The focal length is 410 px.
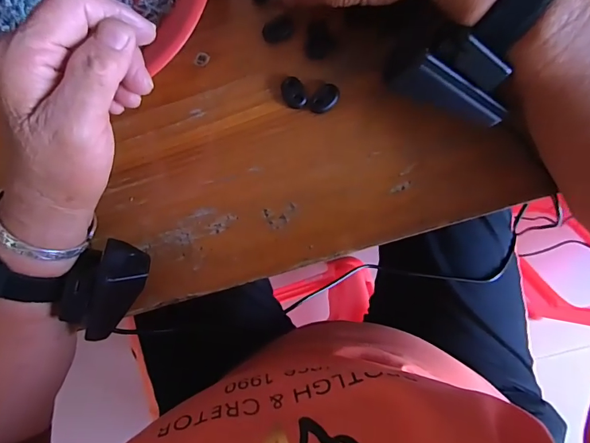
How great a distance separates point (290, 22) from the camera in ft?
0.93

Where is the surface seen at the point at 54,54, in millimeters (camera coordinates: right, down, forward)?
(-107, -74, 177)

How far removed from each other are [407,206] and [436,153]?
40mm

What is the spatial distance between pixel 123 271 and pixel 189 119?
120mm

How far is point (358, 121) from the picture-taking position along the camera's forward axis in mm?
291

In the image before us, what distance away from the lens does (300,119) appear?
0.29m

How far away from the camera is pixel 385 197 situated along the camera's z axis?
294mm

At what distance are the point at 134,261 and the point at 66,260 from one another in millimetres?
38

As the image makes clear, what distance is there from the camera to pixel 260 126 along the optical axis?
294 mm

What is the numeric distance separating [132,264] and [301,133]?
0.470ft

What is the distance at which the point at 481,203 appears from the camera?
0.29 metres

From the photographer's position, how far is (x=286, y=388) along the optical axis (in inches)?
10.79

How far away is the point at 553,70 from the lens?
0.21 m

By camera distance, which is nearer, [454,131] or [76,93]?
[76,93]

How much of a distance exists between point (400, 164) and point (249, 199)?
108 mm

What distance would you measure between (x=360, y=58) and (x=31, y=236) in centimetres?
23.2

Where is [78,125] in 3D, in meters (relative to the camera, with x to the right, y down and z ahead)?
(-0.095, -0.042, 0.175)

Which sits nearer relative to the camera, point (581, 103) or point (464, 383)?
point (581, 103)

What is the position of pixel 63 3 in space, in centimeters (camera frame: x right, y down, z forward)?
(-10.2, -9.5, 17.4)

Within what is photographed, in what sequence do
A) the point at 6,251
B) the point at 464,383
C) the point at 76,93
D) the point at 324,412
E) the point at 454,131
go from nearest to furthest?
the point at 76,93 < the point at 6,251 < the point at 324,412 < the point at 454,131 < the point at 464,383

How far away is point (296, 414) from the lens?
25.3cm

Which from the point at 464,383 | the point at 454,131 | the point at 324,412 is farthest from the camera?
the point at 464,383

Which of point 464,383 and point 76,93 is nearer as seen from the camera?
point 76,93
